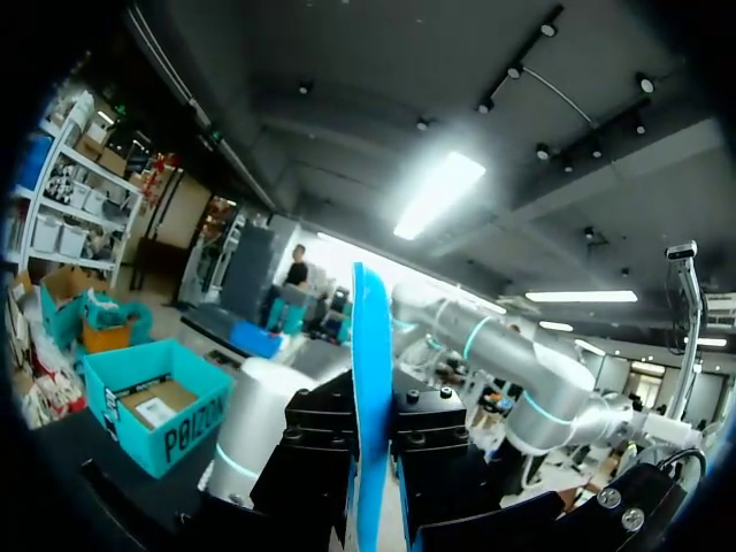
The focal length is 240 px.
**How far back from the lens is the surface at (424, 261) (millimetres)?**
5184 mm

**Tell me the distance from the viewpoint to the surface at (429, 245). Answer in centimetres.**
491 cm

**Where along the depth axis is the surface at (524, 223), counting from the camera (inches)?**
104 in

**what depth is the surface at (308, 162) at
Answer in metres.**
3.55 m

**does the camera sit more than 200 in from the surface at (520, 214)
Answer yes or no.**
no

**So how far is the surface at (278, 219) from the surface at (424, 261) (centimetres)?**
339 cm

